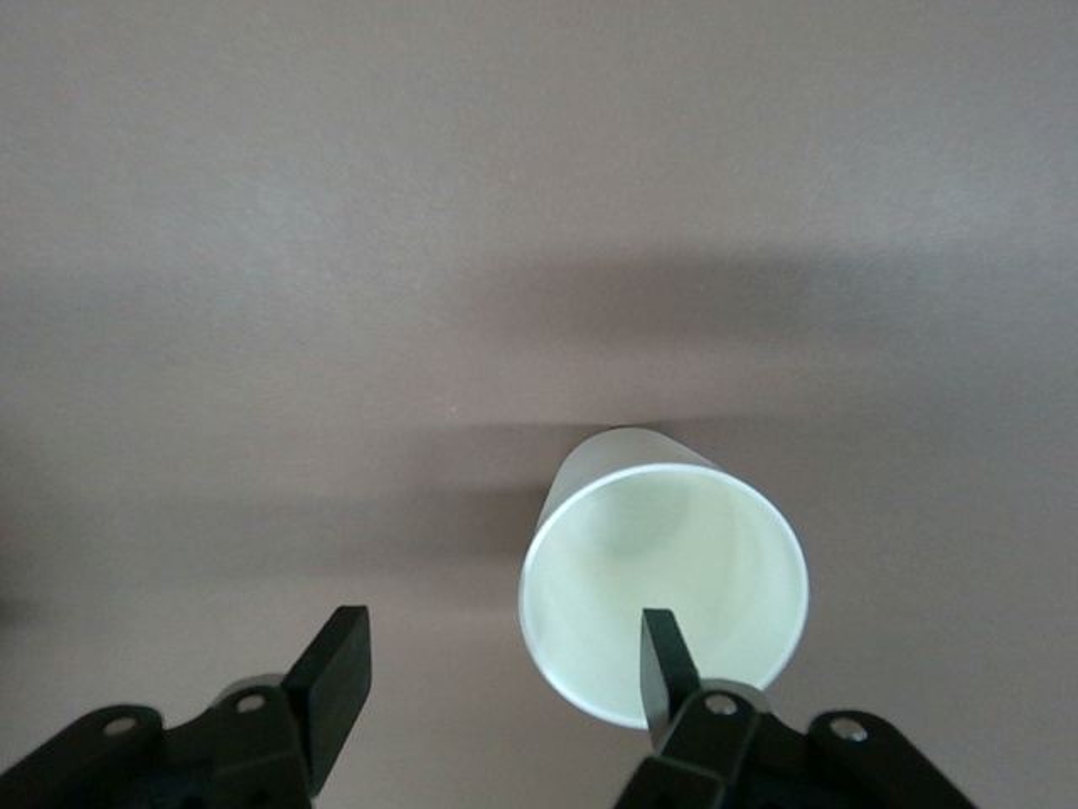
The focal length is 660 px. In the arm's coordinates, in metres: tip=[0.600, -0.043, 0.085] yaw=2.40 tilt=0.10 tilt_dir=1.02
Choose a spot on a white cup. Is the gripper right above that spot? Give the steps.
White cup: pixel (645, 526)
Where the gripper would land: (513, 529)
Gap right in the picture: about 0.051 m
Gap up in the picture: about 0.001 m
Picture right, in the arm's axes = (cos(yaw), sin(yaw)) = (cos(2.40), sin(2.40)) = (-0.737, 0.675)
Picture up, in the arm's axes = (-sin(yaw), cos(yaw)) = (-0.675, -0.737)
Move = gap right * picture right + gap up * picture up = 0.051 * (-0.737, 0.675) + 0.001 * (-0.675, -0.737) = (-0.038, 0.034) m
Target = tip + move = (0.600, -0.043) + (-0.038, 0.034) = (0.562, -0.009) m
Distance to move = sqrt((-0.038)^2 + 0.034^2) = 0.051 m
Lined up (within 0.02 m)? 0.051 >= 0.02, so no
